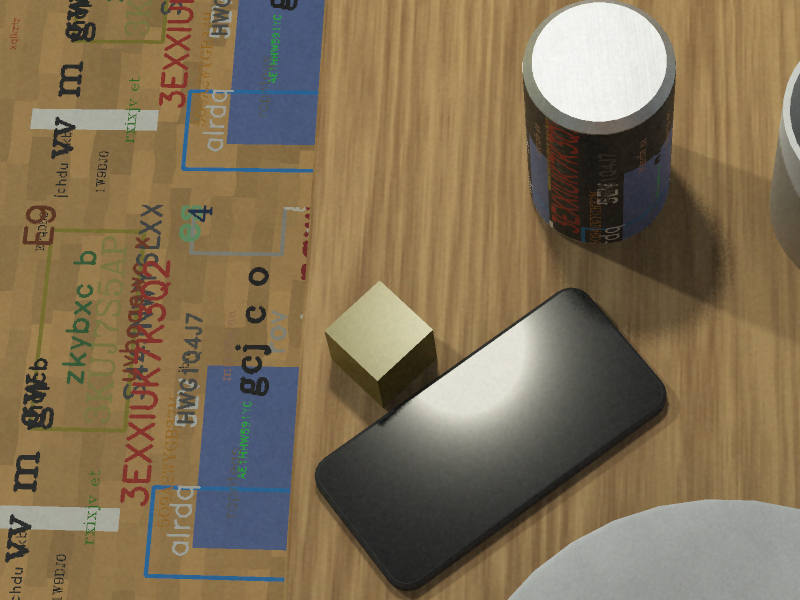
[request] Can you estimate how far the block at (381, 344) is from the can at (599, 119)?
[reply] Straight-line distance, the can at (599, 119) to the block at (381, 344): 15 cm.
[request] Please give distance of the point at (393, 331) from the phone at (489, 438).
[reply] The actual distance between the point at (393, 331) and the phone at (489, 438) is close to 7 cm.
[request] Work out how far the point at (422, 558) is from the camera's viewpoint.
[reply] The point at (422, 558) has a depth from the camera of 114 cm.
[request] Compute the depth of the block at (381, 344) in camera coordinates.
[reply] By my estimate, the block at (381, 344) is 115 cm from the camera.
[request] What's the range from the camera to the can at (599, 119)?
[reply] The can at (599, 119) sits 109 cm from the camera.
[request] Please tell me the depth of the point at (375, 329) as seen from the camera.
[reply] Looking through the camera, the point at (375, 329) is about 116 cm away.
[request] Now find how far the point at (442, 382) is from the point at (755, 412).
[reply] The distance from the point at (755, 412) to the point at (442, 382) is 14 cm.
